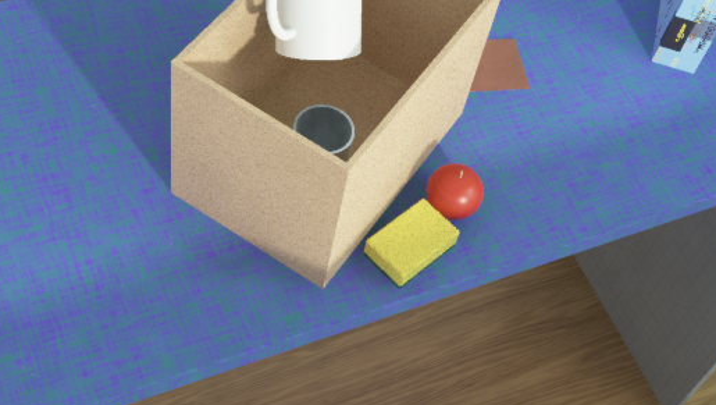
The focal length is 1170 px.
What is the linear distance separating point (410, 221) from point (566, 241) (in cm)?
18.7

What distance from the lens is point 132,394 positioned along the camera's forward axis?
1161mm

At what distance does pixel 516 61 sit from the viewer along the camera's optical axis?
4.770ft

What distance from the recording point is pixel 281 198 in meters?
1.162

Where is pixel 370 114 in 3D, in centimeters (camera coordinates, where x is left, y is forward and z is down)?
(-1.5, 137.7, -10.3)

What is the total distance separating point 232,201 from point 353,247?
14.2 centimetres

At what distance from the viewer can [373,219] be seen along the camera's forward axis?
1278 millimetres

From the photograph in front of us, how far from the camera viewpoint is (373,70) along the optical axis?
141.4 cm

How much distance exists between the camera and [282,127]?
3.540 ft

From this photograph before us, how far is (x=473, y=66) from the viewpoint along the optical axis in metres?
1.305

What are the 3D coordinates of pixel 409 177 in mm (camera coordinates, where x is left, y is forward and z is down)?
(-58, 1329, -28)

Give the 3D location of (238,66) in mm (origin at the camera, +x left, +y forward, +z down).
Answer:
(126, 1238, -143)

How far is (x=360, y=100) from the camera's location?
54.57 inches

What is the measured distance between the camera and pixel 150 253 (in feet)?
4.069
